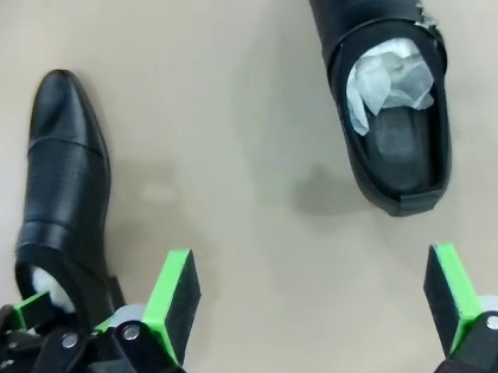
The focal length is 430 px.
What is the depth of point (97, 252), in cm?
32.9
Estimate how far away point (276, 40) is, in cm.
35.7
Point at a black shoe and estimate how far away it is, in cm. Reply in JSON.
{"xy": [365, 0], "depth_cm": 27.7}
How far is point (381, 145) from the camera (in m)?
0.31
